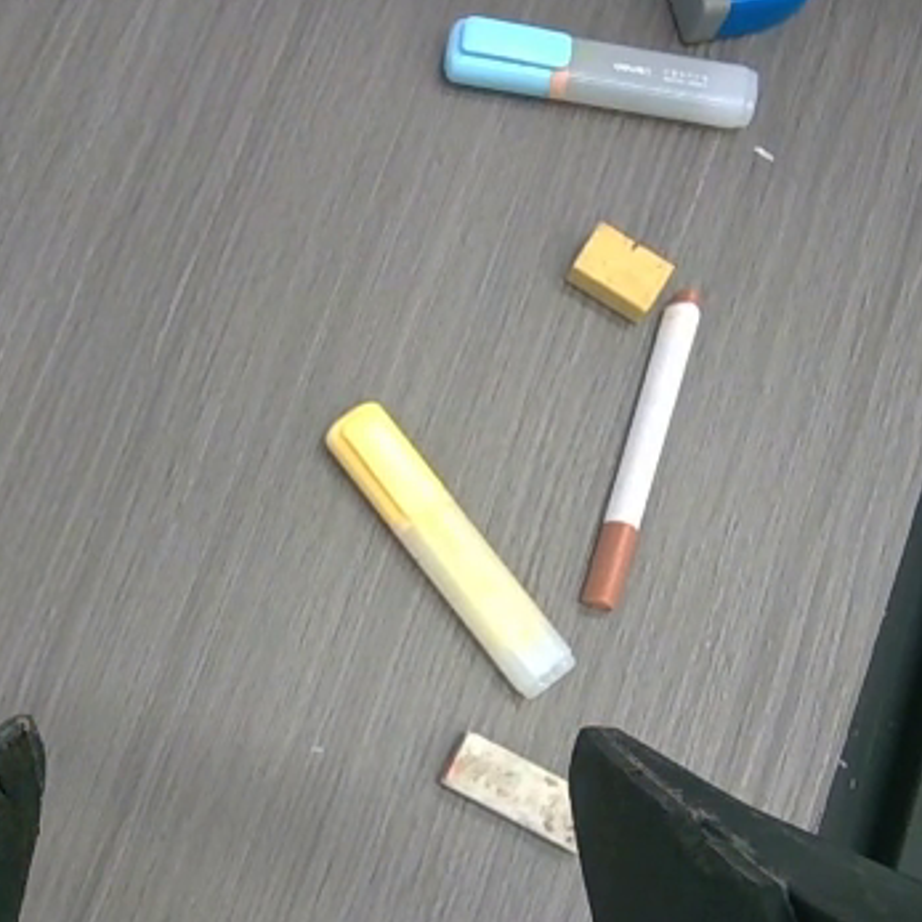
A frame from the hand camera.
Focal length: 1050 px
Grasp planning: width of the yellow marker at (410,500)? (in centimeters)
2.2 cm
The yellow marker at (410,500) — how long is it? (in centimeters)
11.6 cm
